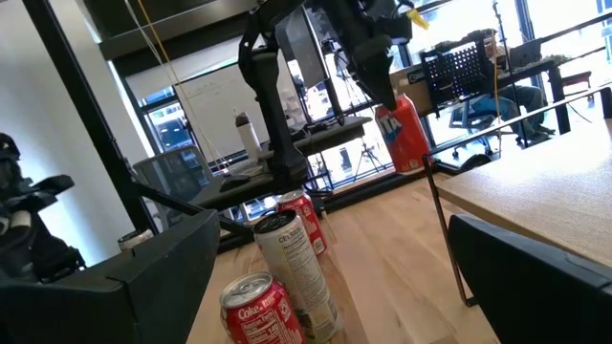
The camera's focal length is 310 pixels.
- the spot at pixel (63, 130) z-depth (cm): 286.3
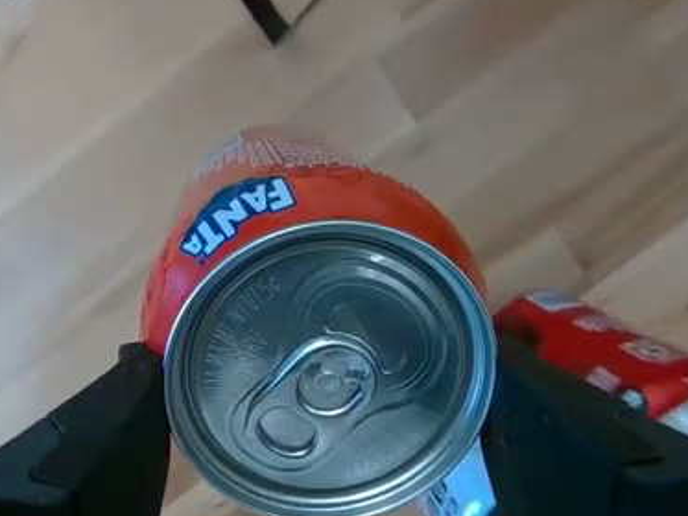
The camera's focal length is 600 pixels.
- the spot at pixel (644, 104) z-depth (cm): 33.5
